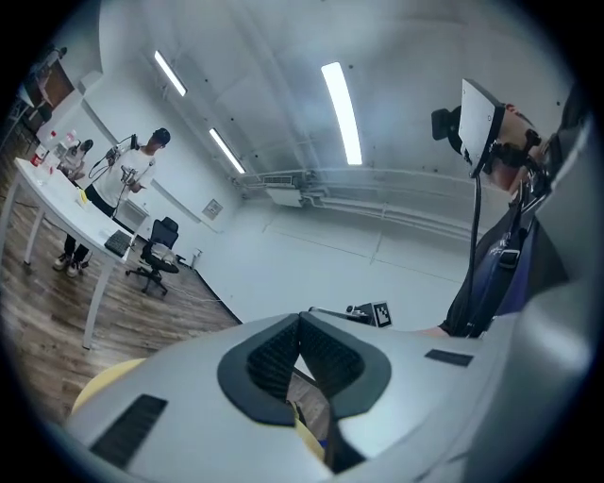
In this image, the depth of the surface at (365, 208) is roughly 2.91 metres.
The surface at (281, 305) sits 3.09 metres from the camera.
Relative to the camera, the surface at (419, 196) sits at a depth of 3.00 metres.
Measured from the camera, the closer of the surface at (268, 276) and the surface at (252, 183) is the surface at (268, 276).
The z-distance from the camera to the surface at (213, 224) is 5.21 metres.
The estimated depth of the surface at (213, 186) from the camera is 4.85 metres.
